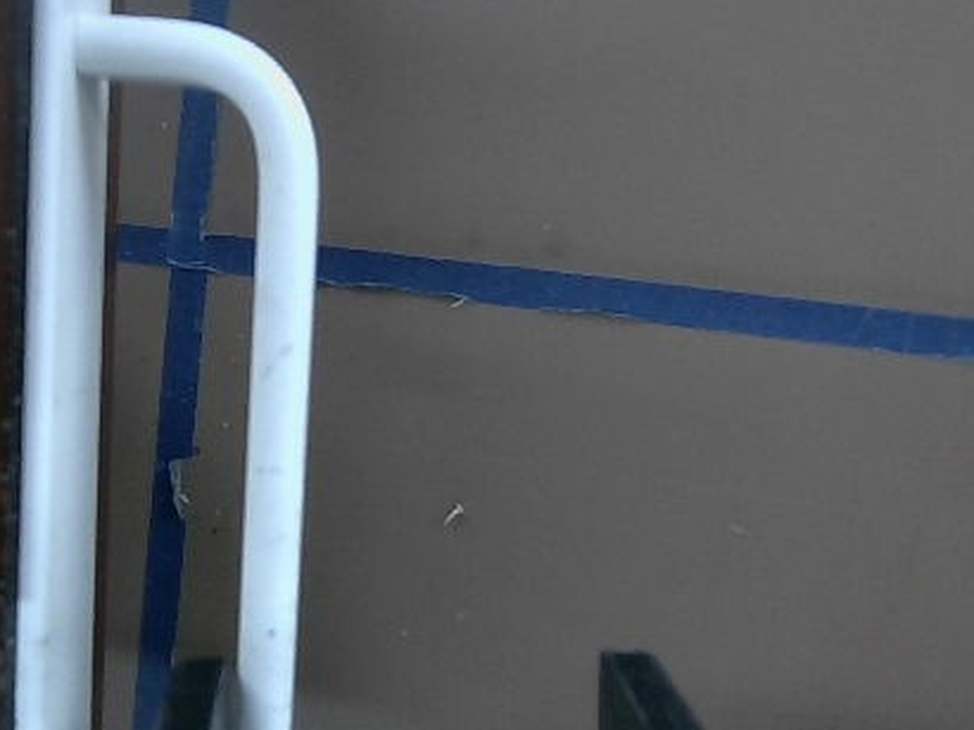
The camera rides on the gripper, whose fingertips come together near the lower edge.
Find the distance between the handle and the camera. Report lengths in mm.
Seen from the camera, the handle lies at a depth of 129 mm.

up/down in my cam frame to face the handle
From the wrist cam's viewpoint, getting the tool on the handle means going up.

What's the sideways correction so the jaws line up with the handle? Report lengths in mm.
Centering the tool tip on the handle calls for a sideways translation of 42 mm left.

